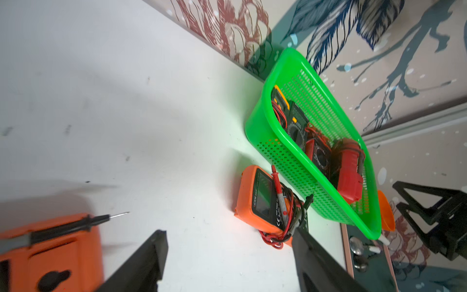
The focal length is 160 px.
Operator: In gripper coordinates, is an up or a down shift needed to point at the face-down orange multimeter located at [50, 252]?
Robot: down
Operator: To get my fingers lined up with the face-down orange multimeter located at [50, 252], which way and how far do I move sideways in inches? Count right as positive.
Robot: -5.1
